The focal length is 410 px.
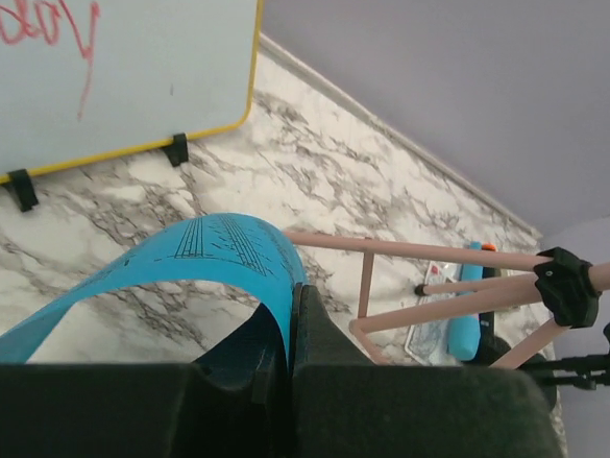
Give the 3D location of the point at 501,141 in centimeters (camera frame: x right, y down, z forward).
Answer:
(35.5, -15.8, 73.2)

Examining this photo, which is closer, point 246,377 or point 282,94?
point 246,377

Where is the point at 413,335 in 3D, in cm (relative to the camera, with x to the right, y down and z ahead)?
(15.8, 15.5, 58.7)

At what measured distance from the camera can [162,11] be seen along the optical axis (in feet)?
1.160

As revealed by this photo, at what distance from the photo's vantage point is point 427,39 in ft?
1.922

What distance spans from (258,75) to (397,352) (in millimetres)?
430

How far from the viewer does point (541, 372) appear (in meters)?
0.728

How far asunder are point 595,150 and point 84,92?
798mm

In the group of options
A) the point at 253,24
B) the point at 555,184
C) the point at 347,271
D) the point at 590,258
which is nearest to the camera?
the point at 253,24

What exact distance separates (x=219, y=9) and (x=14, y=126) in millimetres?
205

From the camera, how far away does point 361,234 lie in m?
0.594

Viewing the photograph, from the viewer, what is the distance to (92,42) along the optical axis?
0.327 meters

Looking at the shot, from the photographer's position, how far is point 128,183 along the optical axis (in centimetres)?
41.7

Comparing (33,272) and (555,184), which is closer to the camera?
(33,272)

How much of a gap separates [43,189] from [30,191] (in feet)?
0.115

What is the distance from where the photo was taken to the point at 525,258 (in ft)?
1.015

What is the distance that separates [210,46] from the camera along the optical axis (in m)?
0.404

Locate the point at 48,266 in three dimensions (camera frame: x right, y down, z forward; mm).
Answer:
(-220, 32, 352)

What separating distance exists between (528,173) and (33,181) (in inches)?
31.87

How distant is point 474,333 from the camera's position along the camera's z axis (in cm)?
60.6

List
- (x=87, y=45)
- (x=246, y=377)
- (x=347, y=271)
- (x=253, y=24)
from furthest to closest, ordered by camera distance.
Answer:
(x=347, y=271) → (x=253, y=24) → (x=87, y=45) → (x=246, y=377)

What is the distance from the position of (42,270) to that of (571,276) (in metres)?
0.422

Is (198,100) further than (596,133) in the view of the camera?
No
